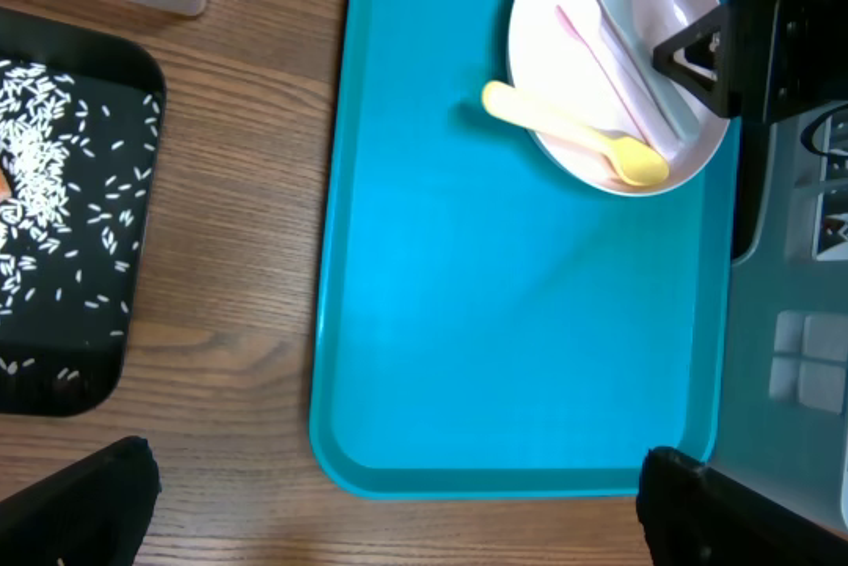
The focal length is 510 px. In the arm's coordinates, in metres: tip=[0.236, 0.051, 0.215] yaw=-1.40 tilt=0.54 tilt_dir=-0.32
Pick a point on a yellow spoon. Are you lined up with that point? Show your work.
Yellow spoon: at (514, 104)
Going straight down, the gripper lands at: (298, 342)
Error right in the picture ≈ 0.123 m
Error up in the picture ≈ 0.144 m
Picture right, in the arm's axes = (cos(yaw), sin(yaw)) = (cos(-1.40), sin(-1.40)) = (0.170, -0.985)
Picture up, in the arm's axes = (-sin(yaw), cos(yaw)) = (0.985, 0.170)
Move = error right · picture right + error up · picture up = 0.123 · (0.170, -0.985) + 0.144 · (0.985, 0.170) = (0.163, -0.097) m
New position = tip + move = (0.236, 0.051) + (0.163, -0.097) = (0.399, -0.046) m
Length of the move = √(0.163² + (-0.097)²) = 0.190 m
Lined up (within 0.02 m)? 0.190 ≥ 0.02, so no
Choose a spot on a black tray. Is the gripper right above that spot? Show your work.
Black tray: at (57, 332)
Going straight down, the gripper lands at: (298, 342)
Error right in the picture ≈ -0.130 m
Error up in the picture ≈ 0.008 m
Picture right, in the arm's axes = (cos(yaw), sin(yaw)) = (cos(-1.40), sin(-1.40)) = (0.170, -0.985)
Picture up, in the arm's axes = (-sin(yaw), cos(yaw)) = (0.985, 0.170)
Move = error right · picture right + error up · picture up = -0.130 · (0.170, -0.985) + 0.008 · (0.985, 0.170) = (-0.014, 0.129) m
New position = tip + move = (0.236, 0.051) + (-0.014, 0.129) = (0.222, 0.180) m
Length of the move = √((-0.014)² + 0.129²) = 0.130 m
Lined up (within 0.02 m)? 0.130 ≥ 0.02, so no
